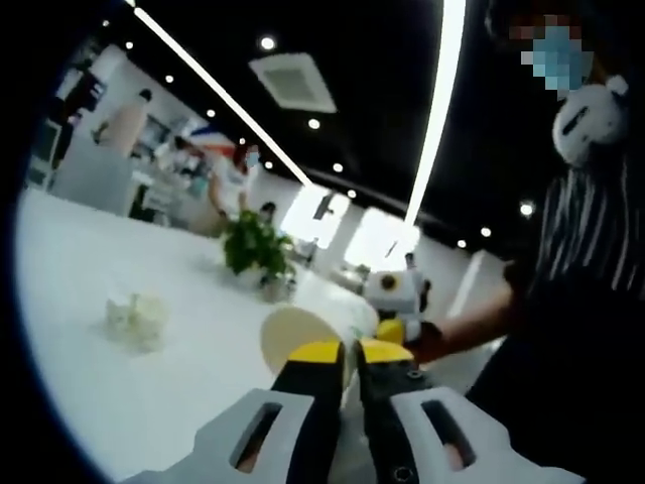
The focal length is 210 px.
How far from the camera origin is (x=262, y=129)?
3.608 m

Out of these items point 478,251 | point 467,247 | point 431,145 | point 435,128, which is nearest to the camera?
point 435,128

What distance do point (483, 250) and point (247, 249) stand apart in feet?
17.441

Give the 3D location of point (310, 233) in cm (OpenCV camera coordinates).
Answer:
(-97.0, -41.2, 590.5)

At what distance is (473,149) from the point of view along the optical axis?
86.47 inches

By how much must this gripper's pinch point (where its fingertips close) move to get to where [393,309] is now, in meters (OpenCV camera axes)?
(0.067, 0.032, 0.154)

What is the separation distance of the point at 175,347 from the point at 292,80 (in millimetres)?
2509

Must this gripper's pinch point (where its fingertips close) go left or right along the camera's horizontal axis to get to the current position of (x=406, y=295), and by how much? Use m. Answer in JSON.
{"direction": "right", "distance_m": 0.084}

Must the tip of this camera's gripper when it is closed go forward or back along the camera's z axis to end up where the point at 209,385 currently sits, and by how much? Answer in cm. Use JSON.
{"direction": "forward", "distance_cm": 14.6}

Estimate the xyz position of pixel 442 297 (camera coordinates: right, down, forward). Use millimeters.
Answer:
(2539, 1299, 5135)

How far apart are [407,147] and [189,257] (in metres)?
3.144

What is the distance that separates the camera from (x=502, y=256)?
440.7 cm

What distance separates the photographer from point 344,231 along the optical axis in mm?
5842

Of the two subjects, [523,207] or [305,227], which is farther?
[305,227]

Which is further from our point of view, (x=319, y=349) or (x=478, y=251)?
(x=478, y=251)

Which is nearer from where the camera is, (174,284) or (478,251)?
(174,284)

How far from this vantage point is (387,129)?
8.906 feet

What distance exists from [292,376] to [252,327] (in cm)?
58.9

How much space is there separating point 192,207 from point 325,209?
1898mm

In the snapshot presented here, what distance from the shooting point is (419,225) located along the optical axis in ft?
18.265

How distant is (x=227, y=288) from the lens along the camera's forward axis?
0.724 meters

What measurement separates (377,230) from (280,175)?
3449mm

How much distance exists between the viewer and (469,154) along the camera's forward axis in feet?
7.629

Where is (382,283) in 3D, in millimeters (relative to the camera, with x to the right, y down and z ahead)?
(51, 49, 293)

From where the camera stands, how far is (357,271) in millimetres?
4688

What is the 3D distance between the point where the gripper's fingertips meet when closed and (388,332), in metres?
0.062

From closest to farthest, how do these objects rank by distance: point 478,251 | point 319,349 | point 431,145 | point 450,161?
point 319,349 → point 431,145 → point 450,161 → point 478,251
